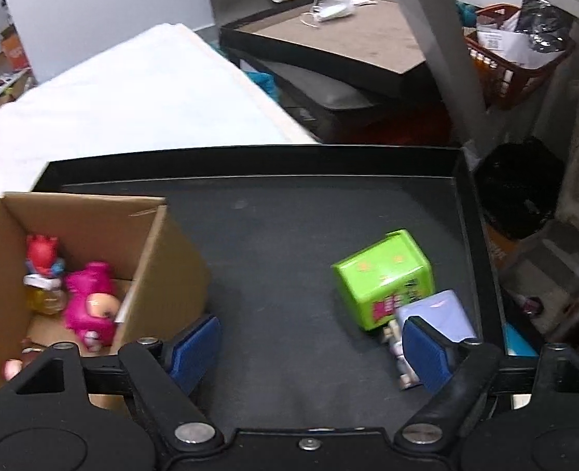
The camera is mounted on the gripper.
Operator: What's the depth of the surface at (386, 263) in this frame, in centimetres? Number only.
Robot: 22.7
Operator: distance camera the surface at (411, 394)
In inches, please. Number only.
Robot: 8.8
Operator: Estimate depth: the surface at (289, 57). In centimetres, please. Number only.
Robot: 50.0
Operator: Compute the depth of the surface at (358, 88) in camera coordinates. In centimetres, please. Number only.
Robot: 45.4
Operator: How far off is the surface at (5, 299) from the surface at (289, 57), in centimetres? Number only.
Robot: 45.4
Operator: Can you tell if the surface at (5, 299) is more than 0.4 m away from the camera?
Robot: no
